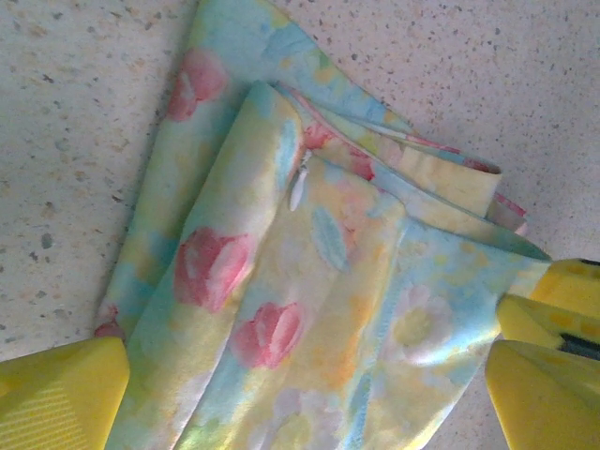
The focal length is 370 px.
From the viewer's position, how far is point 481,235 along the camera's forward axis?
0.209 meters

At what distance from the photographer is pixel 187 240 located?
0.427 ft

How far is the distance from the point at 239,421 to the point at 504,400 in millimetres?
105

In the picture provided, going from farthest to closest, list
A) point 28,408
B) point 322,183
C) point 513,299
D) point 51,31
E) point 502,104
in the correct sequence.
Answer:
point 502,104 > point 513,299 > point 322,183 > point 51,31 > point 28,408

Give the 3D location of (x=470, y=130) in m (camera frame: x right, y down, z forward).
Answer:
(0.106, -0.059, 0.227)

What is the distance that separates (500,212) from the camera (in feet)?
0.745

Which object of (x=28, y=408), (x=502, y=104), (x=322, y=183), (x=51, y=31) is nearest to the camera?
(x=28, y=408)

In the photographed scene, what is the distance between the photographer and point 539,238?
31.1 cm

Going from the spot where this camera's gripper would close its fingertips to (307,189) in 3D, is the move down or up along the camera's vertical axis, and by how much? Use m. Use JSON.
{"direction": "up", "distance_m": 0.048}

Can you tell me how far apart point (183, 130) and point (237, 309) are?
0.071 meters

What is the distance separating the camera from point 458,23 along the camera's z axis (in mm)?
198

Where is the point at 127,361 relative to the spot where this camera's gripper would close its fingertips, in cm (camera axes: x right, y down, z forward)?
(-4.6, 0.1, 0.1)

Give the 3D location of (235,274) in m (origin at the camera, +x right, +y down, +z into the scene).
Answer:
(-0.023, 0.018, 0.132)

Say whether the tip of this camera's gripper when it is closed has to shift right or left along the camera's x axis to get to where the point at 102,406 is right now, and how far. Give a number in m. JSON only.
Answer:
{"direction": "left", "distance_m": 0.047}

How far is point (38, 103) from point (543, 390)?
0.156 meters

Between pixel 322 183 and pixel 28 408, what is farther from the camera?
pixel 322 183

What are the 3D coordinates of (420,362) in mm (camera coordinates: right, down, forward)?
(71, 81, 213)

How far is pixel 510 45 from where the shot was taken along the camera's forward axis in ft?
0.740

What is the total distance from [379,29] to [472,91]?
0.267ft

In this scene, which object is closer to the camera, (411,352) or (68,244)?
(68,244)

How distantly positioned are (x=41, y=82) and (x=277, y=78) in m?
0.082

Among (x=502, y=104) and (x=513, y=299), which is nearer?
(x=513, y=299)

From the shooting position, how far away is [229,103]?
14.1cm

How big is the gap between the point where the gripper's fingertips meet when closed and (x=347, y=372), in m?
0.084

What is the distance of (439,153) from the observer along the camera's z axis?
0.193 m

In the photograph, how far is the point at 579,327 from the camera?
17.3 centimetres

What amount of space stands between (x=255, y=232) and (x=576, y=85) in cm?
29.3
